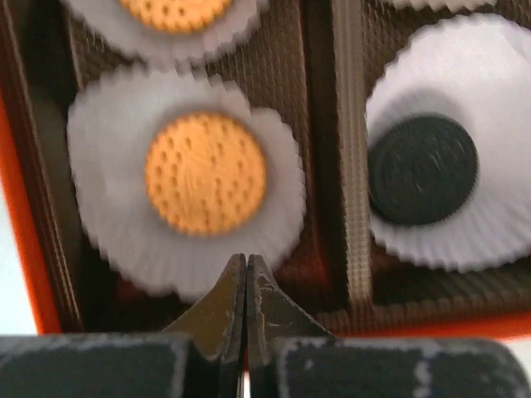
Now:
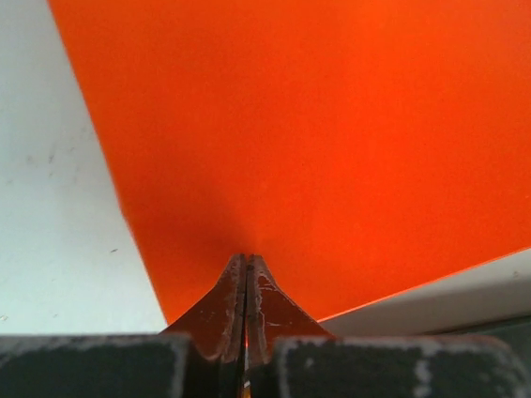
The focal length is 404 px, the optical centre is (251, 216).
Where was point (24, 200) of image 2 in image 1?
out of view
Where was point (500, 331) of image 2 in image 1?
out of view
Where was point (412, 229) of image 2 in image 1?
out of view
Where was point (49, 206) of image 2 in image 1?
out of view
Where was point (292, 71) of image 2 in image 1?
out of view
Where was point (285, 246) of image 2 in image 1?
out of view
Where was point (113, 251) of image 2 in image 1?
out of view
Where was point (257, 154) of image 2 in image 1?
out of view
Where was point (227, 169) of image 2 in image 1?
out of view
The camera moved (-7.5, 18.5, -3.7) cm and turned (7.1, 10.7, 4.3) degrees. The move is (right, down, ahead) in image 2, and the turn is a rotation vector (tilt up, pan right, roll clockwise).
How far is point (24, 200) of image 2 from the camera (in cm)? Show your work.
Same point in image 1: out of view, so can't triangulate
Depth by eye: about 19.0 cm
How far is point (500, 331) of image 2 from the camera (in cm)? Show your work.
Same point in image 1: out of view, so can't triangulate
Depth by eye: about 26.8 cm
